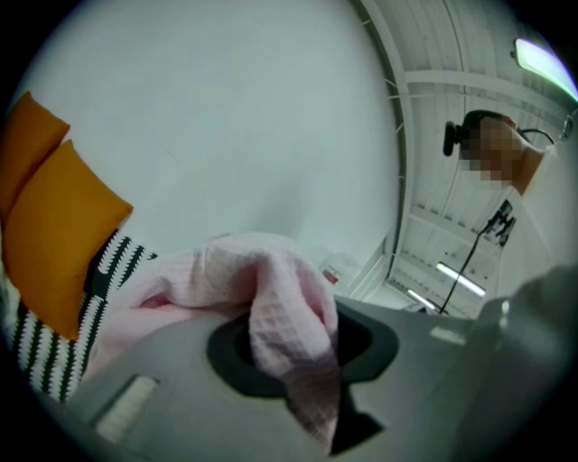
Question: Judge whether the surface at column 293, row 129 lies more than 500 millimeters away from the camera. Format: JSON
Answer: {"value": true}

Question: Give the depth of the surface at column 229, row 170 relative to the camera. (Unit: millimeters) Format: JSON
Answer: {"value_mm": 573}

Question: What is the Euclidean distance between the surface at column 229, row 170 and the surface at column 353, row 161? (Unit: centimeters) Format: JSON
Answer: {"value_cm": 96.0}

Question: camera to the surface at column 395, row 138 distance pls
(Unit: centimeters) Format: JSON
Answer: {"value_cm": 123.3}

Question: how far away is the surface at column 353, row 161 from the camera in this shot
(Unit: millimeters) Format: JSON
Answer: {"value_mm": 1013}

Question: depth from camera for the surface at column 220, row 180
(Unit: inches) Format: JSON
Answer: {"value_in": 22.3}

